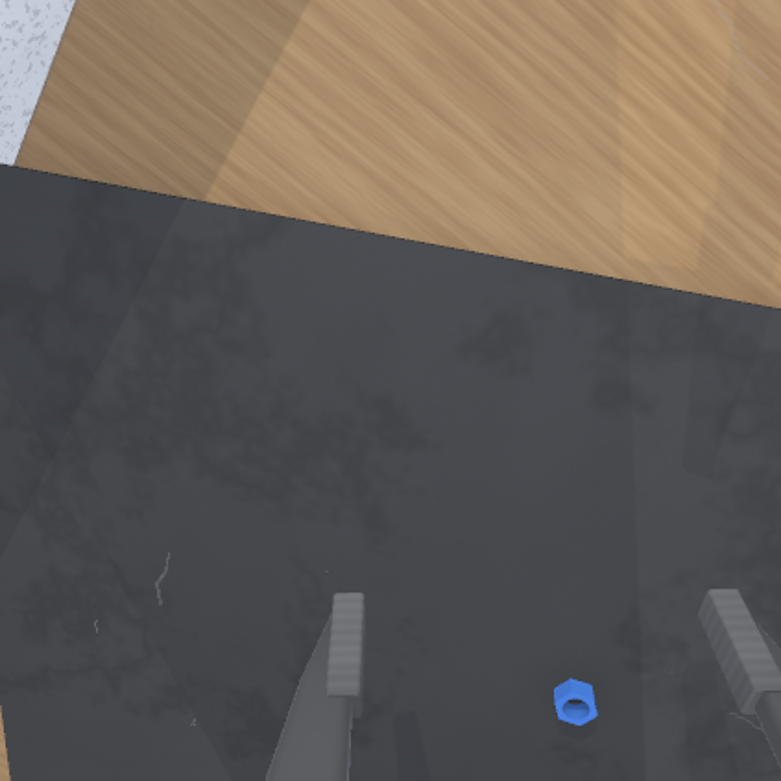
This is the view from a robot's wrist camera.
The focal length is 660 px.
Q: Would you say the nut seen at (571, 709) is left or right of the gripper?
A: right
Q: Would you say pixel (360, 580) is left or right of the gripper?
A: left
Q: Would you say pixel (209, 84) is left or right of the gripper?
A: left
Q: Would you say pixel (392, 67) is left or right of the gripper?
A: left
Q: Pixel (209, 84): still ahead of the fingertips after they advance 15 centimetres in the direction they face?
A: Nope.
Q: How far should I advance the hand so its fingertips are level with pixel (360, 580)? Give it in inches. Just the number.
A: 1.0
